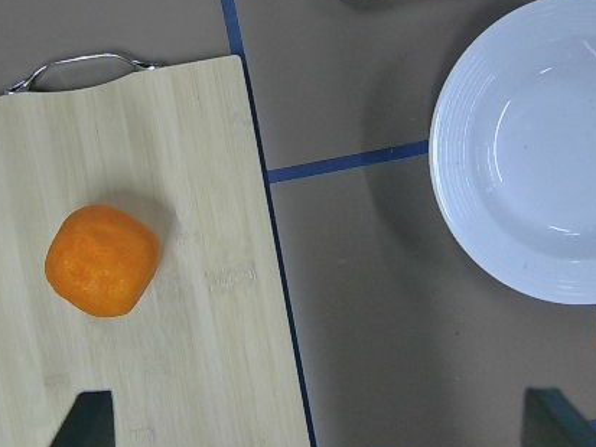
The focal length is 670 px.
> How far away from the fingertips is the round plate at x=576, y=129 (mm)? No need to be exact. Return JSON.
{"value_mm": 418}
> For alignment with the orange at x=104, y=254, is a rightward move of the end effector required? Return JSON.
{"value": false}
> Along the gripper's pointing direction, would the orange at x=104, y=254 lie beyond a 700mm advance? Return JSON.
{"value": false}
